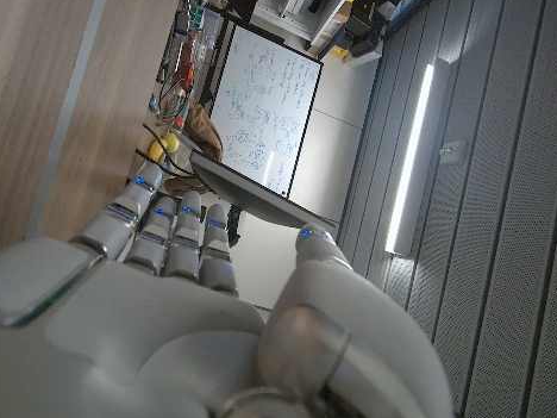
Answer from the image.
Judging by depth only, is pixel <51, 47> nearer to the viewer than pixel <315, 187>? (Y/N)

Y

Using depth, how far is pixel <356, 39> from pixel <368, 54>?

Around 0.16 m, point to point.

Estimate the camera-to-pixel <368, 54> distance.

Depth: 2.58 m.

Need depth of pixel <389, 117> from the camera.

It's roughly 2.47 m from the lens.

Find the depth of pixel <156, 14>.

Pixel <156, 14> sits about 0.36 m away.

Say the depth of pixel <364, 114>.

It's roughly 2.76 m from the lens.

